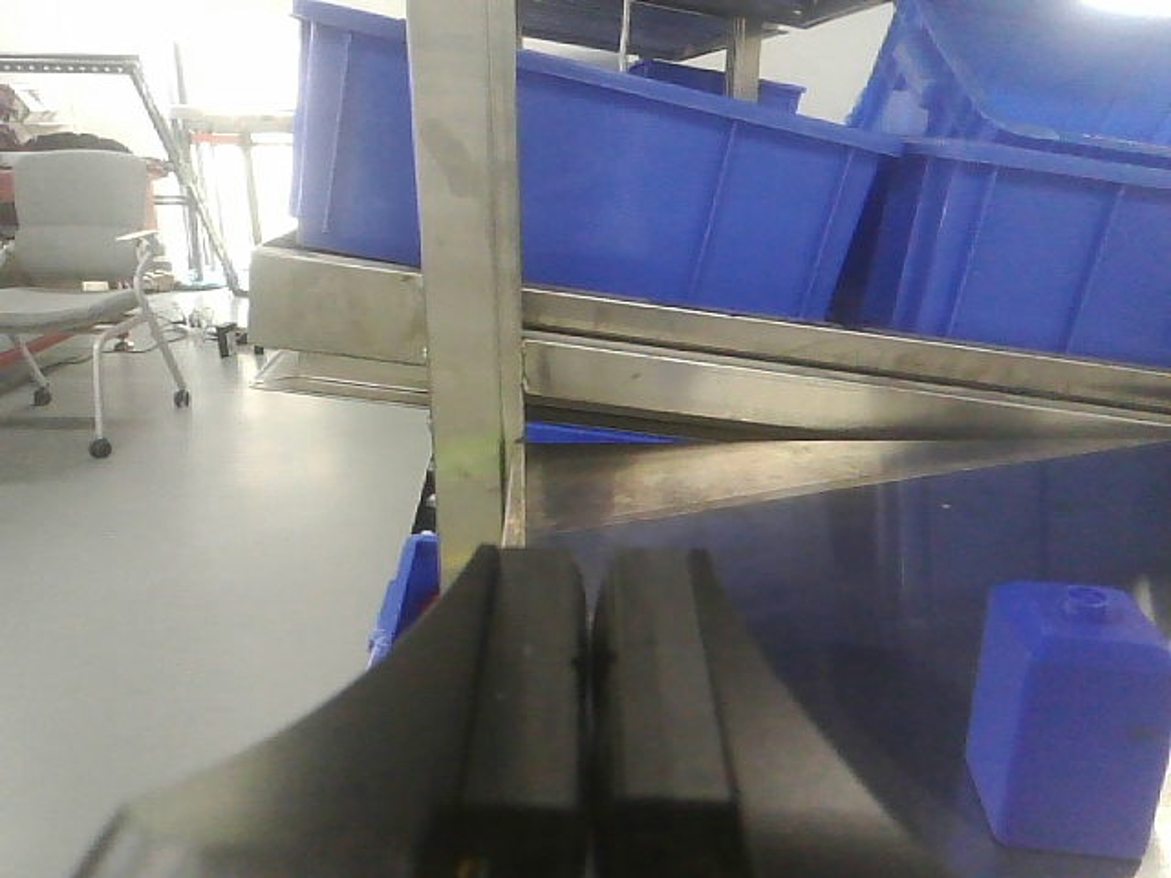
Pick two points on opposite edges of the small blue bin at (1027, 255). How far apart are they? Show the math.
Actual size ~ 14.4 cm
Edges: (1014, 345), (1042, 153)
Size in the image = sqrt((1042 - 1014)**2 + (345 - 153)**2) = 194 px
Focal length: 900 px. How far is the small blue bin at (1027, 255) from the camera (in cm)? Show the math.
Depth = focal length * actual size / size in the image = 900 * 14.4 / 194 = 66.8 cm
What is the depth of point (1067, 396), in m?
0.689
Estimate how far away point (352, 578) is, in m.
1.851
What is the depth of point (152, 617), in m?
1.723
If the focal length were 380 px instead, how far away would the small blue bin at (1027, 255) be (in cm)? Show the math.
Depth = focal length * actual size / size in the image = 380 * 14.4 / 194 = 28.2 cm
